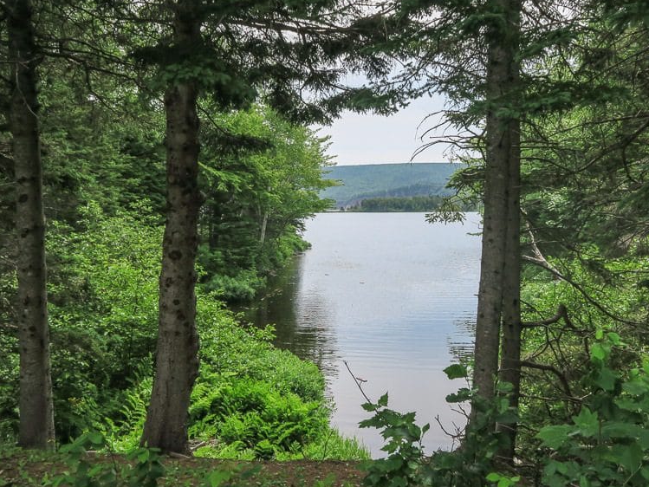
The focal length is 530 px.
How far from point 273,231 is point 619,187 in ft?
106

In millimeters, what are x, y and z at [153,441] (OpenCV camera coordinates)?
(-1893, 2194, 5831)

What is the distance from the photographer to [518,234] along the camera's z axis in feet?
21.3

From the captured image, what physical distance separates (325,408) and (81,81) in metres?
9.01

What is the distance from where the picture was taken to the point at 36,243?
5.88 metres

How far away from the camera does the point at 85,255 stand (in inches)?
488

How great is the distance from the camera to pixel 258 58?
20.2 ft

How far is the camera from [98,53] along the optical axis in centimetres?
636

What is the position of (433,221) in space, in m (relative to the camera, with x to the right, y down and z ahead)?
(1.80, -0.36, 8.76)

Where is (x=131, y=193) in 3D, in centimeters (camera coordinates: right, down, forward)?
(-758, -195, 2060)

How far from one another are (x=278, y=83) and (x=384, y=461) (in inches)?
190

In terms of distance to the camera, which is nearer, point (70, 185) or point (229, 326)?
point (70, 185)

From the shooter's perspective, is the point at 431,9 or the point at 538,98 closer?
the point at 538,98

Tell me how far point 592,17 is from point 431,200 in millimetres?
5713

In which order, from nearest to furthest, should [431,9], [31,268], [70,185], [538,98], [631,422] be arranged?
[631,422] < [538,98] < [431,9] < [31,268] < [70,185]

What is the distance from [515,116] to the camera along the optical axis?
3.75m

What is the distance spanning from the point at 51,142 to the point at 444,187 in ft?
18.9

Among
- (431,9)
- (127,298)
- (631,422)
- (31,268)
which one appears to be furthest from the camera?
(127,298)

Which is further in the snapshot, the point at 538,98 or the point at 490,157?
the point at 490,157

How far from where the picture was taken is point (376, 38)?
18.4ft

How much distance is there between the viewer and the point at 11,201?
719cm

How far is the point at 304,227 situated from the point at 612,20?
147ft

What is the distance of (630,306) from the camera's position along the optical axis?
902 centimetres
